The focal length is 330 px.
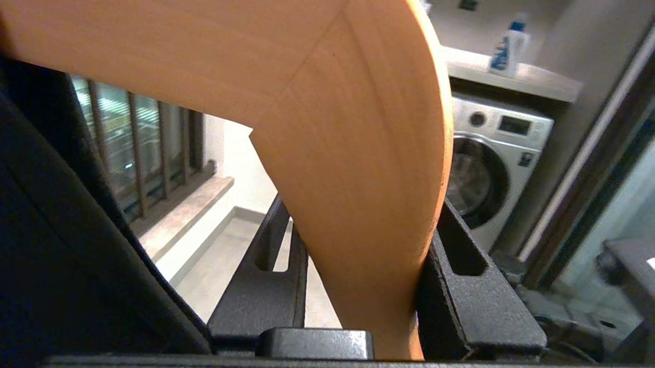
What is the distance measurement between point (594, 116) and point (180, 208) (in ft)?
4.80

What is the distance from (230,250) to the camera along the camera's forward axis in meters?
1.53

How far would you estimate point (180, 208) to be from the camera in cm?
118.8

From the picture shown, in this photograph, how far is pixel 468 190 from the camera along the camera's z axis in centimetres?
133.0

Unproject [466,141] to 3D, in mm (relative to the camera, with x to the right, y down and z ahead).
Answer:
(513, -169, 1223)

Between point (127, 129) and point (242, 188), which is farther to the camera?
point (242, 188)

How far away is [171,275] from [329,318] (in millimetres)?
608

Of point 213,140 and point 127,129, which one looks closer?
point 127,129

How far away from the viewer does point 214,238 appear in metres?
1.37

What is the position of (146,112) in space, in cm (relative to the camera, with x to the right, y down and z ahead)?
(-55.8, -23.1, 103.0)

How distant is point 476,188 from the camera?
131.7 cm

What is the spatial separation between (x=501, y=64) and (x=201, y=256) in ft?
4.48

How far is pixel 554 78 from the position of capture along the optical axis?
1.26 meters

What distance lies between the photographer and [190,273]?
1.24 meters

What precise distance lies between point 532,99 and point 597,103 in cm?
23.1

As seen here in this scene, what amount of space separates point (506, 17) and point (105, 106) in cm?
165.6

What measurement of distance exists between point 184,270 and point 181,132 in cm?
50.5

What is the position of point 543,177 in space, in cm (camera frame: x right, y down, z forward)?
(85.2, -4.0, 130.8)

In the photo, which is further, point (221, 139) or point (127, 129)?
point (221, 139)

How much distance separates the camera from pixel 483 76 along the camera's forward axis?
4.065 feet

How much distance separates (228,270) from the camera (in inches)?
60.20
